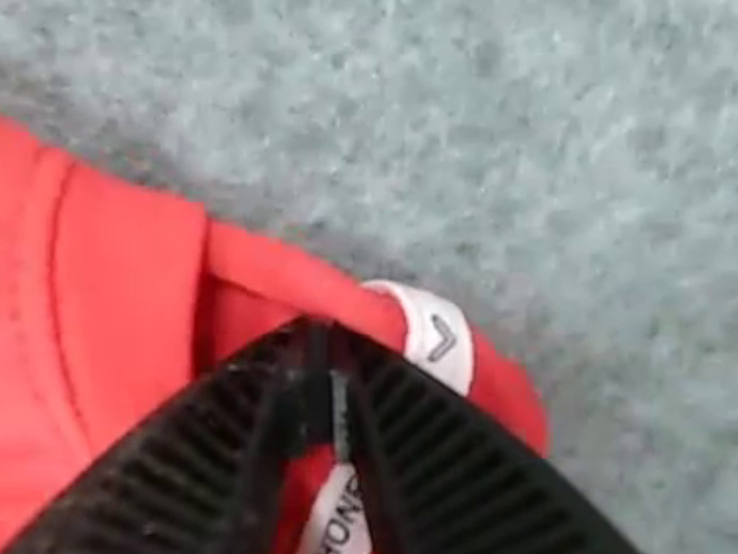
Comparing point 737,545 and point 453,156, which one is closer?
point 453,156

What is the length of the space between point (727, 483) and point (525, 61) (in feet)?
0.239

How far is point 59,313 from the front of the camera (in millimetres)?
108

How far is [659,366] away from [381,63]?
2.35 inches

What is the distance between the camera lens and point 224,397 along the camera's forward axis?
0.360 feet

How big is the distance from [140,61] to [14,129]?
17mm

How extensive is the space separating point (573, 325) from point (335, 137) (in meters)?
0.043

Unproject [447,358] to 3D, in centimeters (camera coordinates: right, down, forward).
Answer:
(1.1, 1.1, 11.8)

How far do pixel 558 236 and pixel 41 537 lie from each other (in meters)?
0.072

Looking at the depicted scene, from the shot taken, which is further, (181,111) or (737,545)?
(737,545)

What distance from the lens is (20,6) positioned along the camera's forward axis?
106mm

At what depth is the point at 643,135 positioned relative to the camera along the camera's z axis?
115 millimetres

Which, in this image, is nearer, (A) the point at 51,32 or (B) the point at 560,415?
(A) the point at 51,32

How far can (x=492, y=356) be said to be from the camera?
0.405 ft

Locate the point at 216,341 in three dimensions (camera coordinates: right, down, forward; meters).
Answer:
(-0.020, 0.009, 0.120)

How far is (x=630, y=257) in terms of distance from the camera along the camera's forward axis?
0.399ft

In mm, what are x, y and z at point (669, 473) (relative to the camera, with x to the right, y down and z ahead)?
(45, 30, 135)

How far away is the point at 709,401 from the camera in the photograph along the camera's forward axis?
13.1 cm

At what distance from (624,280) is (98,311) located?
7.0 cm

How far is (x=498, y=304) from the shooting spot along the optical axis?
0.404 ft

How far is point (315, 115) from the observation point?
11.2 centimetres
